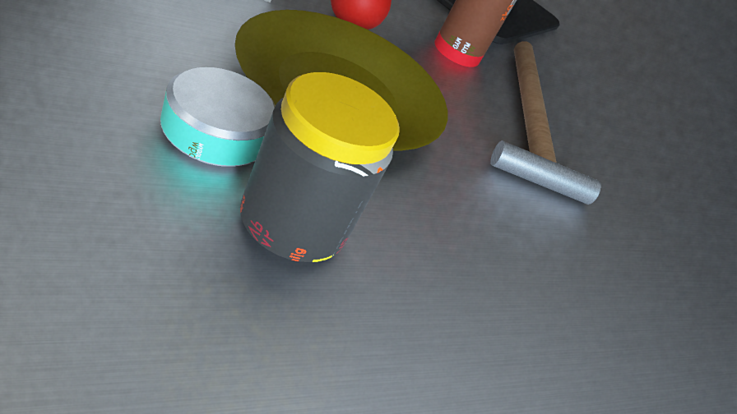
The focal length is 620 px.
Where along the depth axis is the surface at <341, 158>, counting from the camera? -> 37 cm
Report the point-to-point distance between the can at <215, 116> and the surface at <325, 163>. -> 13 cm
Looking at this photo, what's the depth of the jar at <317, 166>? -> 37 cm
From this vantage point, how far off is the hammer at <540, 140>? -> 65 cm
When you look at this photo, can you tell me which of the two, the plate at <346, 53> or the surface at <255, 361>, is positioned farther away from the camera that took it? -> the plate at <346, 53>
